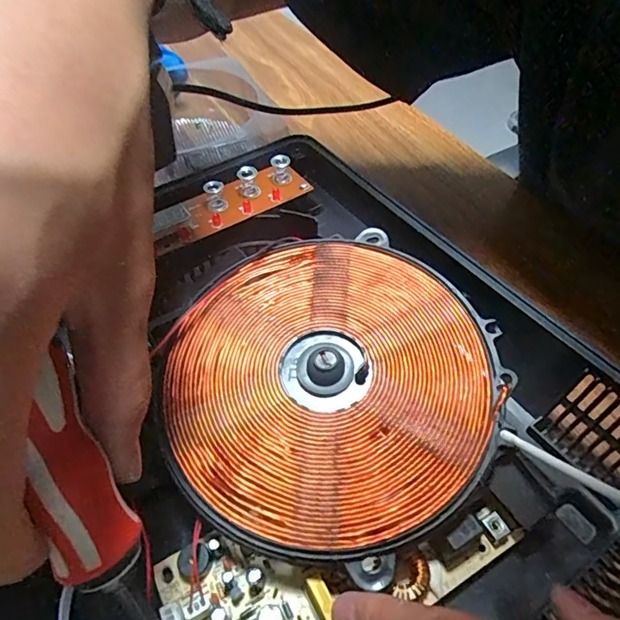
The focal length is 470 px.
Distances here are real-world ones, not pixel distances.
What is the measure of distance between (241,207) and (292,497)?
18.5 cm

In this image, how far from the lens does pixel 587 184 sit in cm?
32.2

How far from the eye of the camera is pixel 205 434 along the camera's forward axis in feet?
0.67

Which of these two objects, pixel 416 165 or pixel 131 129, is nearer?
pixel 131 129

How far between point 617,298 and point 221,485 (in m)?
0.29

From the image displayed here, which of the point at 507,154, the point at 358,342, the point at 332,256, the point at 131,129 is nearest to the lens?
the point at 131,129

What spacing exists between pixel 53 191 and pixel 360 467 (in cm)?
15.8

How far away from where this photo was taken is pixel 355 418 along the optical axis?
0.21 m

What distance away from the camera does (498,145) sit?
574 mm

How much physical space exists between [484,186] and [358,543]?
30.9 centimetres

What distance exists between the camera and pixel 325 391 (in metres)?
0.22

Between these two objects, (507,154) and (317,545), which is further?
(507,154)

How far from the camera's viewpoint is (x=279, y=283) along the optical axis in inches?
9.86

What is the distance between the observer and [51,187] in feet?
0.28

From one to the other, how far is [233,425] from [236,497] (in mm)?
30

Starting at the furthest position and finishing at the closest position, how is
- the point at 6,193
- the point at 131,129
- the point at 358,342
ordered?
the point at 358,342 → the point at 131,129 → the point at 6,193

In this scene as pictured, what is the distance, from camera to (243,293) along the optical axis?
0.813 ft

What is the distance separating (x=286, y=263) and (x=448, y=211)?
0.619ft

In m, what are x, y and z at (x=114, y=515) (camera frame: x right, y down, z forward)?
(-0.056, 0.058, 0.134)

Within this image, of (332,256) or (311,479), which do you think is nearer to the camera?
(311,479)

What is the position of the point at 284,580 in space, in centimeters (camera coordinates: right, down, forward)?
(-1.0, 11.2, 19.4)

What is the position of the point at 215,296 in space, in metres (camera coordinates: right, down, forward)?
(-0.050, -0.007, 0.246)

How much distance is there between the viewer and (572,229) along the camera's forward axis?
33.7 cm
